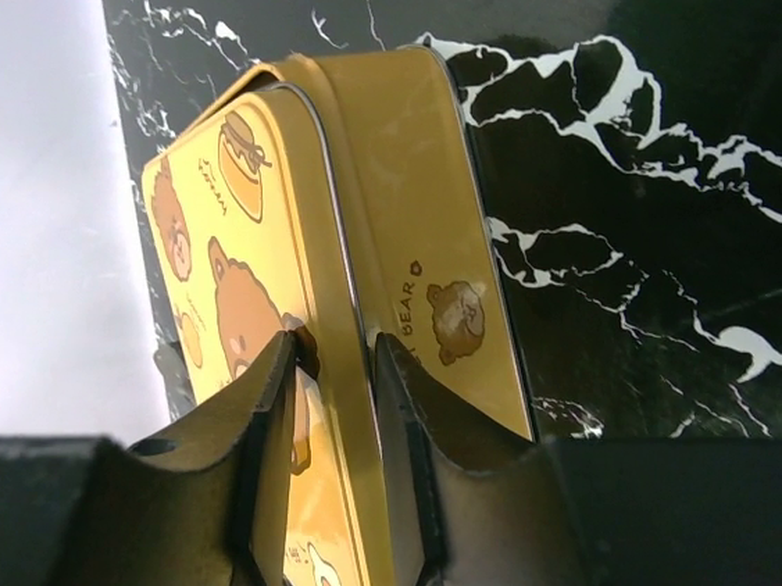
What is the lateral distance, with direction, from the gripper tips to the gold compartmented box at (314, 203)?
0.6cm left
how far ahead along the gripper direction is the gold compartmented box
~2.6cm
